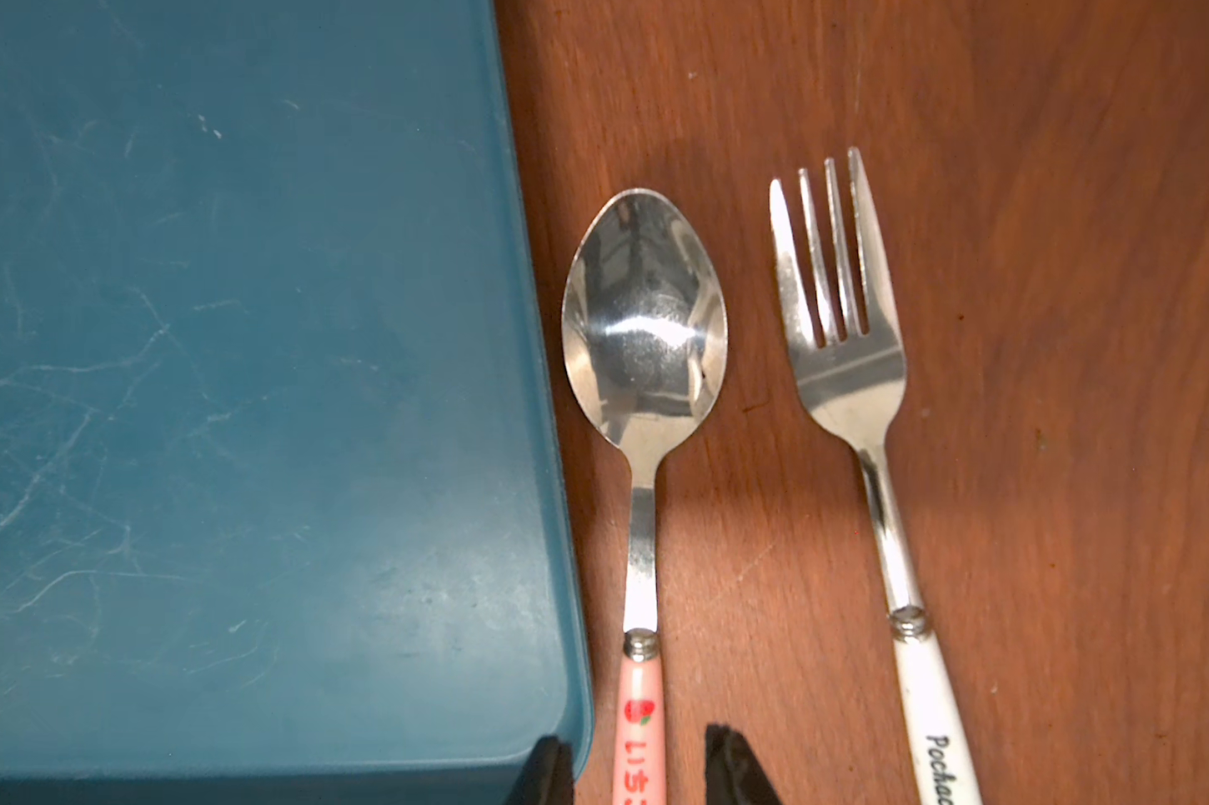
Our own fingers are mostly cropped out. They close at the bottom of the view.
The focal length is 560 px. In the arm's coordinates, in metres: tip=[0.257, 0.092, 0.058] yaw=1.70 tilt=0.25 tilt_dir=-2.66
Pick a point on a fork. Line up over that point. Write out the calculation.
Fork: at (846, 370)
Where the gripper would land: (664, 636)
Gap right in the image ≈ 0.038 m
Gap up in the image ≈ 0.061 m
Image right, in the arm's axes = (cos(yaw), sin(yaw)) = (cos(1.70), sin(1.70)) = (-0.129, 0.992)
Image up, in the arm's axes = (-sin(yaw), cos(yaw)) = (-0.992, -0.129)
Move = gap right · image right + gap up · image up = 0.038 · (-0.129, 0.992) + 0.061 · (-0.992, -0.129) = (-0.065, 0.030) m
New position = tip + move = (0.257, 0.092) + (-0.065, 0.030) = (0.192, 0.122) m
Length of the move = √((-0.065)² + 0.030²) = 0.072 m
Lined up to begin with (within 0.02 m)? 0.072 ≥ 0.02, so no
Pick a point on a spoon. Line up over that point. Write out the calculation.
Spoon: at (640, 311)
Where the gripper would land: (664, 636)
Gap right in the image ≈ -0.006 m
Gap up in the image ≈ 0.071 m
Image right, in the arm's axes = (cos(yaw), sin(yaw)) = (cos(1.70), sin(1.70)) = (-0.129, 0.992)
Image up, in the arm's axes = (-sin(yaw), cos(yaw)) = (-0.992, -0.129)
Move = gap right · image right + gap up · image up = -0.006 · (-0.129, 0.992) + 0.071 · (-0.992, -0.129) = (-0.070, -0.015) m
New position = tip + move = (0.257, 0.092) + (-0.070, -0.015) = (0.187, 0.077) m
Length of the move = √((-0.070)² + (-0.015)²) = 0.072 m
Lined up to begin with (within 0.02 m)? 0.072 ≥ 0.02, so no
